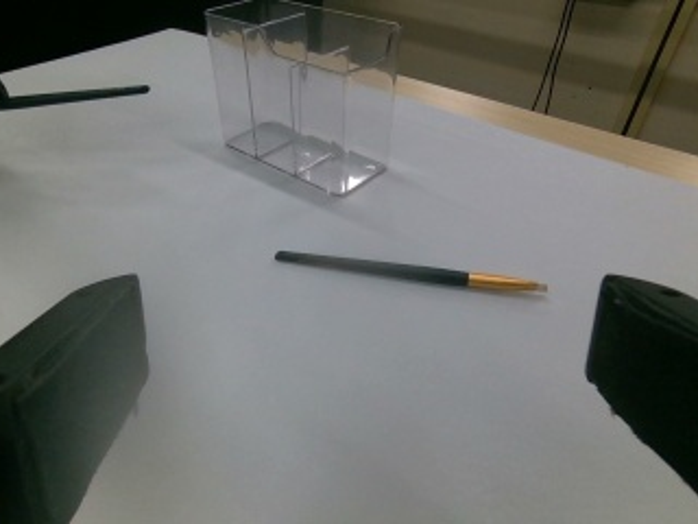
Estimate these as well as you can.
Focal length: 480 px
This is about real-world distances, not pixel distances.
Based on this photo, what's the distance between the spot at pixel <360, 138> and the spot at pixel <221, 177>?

10.8 cm

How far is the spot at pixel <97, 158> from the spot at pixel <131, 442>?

25.9 cm

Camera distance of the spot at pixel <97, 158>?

36.2 cm

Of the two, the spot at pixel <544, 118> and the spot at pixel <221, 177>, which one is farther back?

The spot at pixel <544, 118>

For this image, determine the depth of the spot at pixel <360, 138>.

31.3 cm

